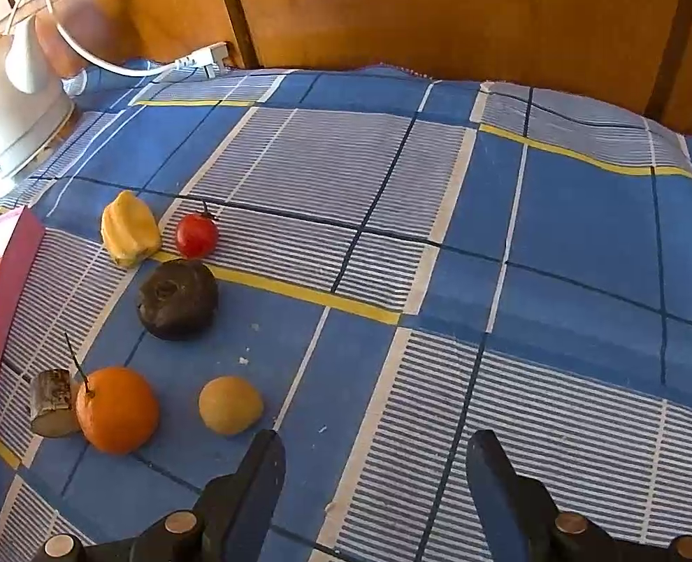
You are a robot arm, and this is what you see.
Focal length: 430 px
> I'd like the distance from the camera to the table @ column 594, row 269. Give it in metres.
Roughly 0.200 m.
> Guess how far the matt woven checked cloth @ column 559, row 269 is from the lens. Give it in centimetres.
It's about 20.3 cm away.
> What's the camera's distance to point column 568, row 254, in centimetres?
Around 20.7 cm.
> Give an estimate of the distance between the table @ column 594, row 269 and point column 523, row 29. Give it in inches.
That's roughly 8.3 in.
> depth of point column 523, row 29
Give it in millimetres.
Roughly 278 mm from the viewpoint.
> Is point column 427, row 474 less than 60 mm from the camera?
No
